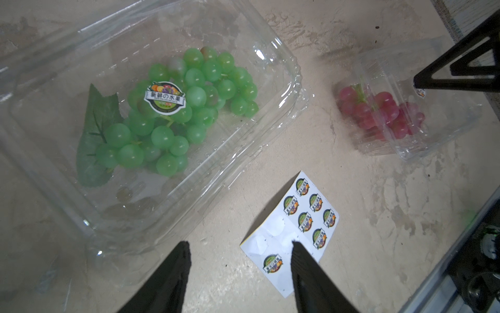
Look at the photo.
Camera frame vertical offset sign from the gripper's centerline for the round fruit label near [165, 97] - up
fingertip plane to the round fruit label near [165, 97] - 55 mm
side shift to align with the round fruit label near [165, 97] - left by 50 mm
